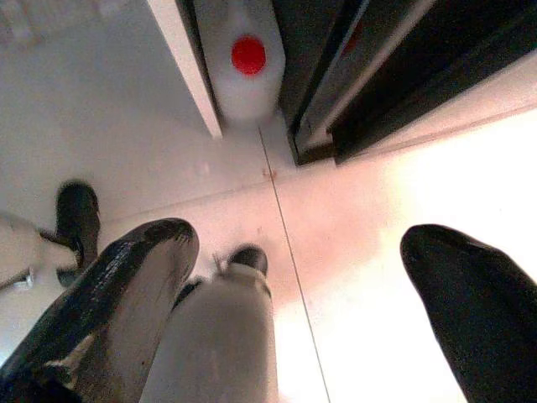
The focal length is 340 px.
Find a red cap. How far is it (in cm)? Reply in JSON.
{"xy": [244, 63], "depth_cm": 40.9}
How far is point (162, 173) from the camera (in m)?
0.617
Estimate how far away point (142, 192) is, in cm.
61.8
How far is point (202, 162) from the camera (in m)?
0.618
